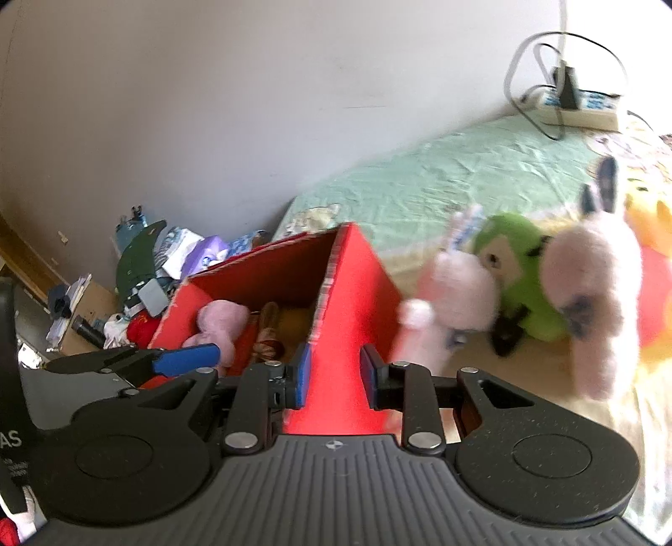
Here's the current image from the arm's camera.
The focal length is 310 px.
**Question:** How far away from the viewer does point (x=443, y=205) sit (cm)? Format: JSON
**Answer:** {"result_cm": 42.4}

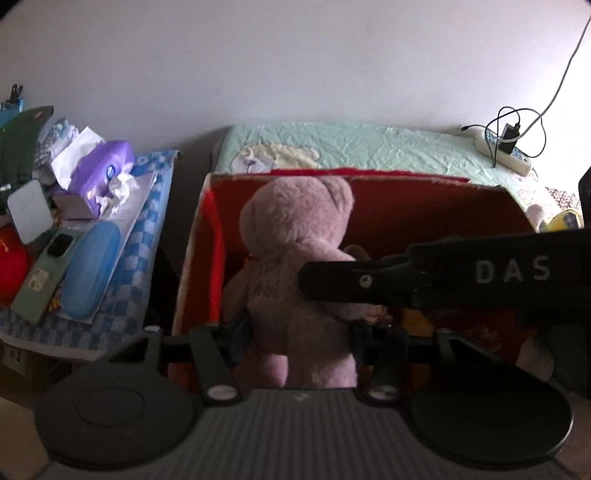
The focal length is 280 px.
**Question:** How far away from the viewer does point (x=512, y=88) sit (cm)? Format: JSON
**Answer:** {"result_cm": 47.6}

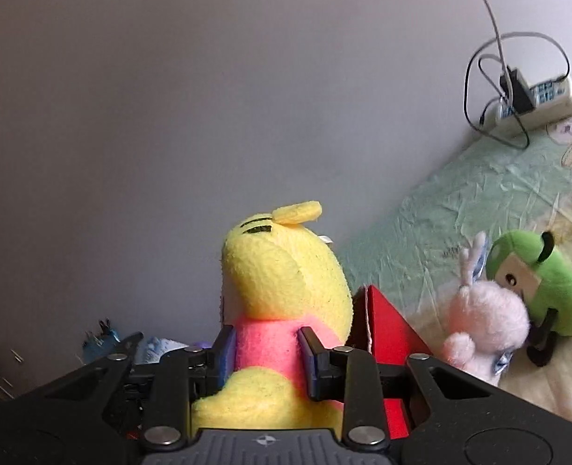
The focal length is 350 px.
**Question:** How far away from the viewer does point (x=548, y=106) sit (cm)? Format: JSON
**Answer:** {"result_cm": 40.8}

